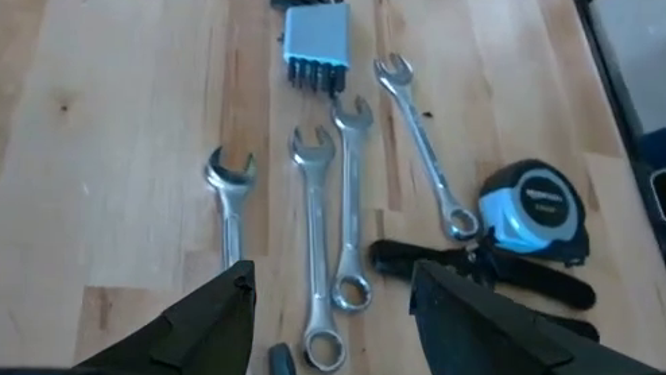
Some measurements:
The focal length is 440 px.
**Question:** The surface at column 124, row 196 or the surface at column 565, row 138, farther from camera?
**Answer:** surface at column 565, row 138

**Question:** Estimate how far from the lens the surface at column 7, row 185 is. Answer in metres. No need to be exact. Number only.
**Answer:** 0.19

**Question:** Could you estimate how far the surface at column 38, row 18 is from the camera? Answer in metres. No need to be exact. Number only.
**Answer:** 0.23

